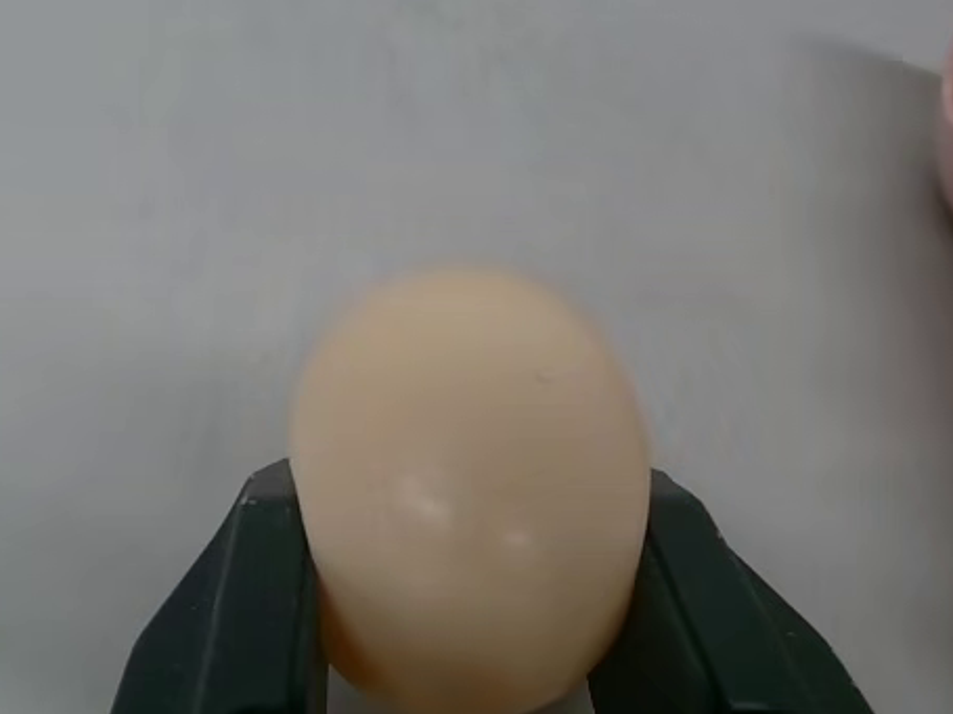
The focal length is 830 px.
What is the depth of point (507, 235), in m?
0.129
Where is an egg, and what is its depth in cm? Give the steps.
Pixel: (472, 461)
Endpoints: (304, 526), (649, 464)
Span in pixels = √((649 − 304)² + (526 − 464)²) = 351 px
True span ≈ 3.2 cm
Distance = focal length × true span ÷ span in pixels = 830 × 3.2 ÷ 351 = 7.6 cm
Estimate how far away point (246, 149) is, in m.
0.130
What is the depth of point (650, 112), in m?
0.143
